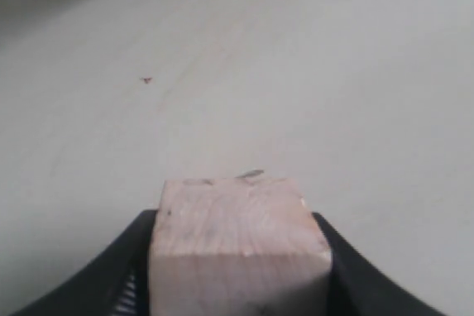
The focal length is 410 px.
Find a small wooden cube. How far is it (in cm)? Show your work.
Location: (241, 255)
Edge pixels: (149, 263), (331, 263)
Apparent size = 331 - 149 = 182 px
True size: about 3.8 cm
Depth = focal length * true size / apparent size = 410 * 3.8 / 182 = 8.6 cm
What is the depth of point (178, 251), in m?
0.084
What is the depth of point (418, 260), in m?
0.189
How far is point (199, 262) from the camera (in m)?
0.084
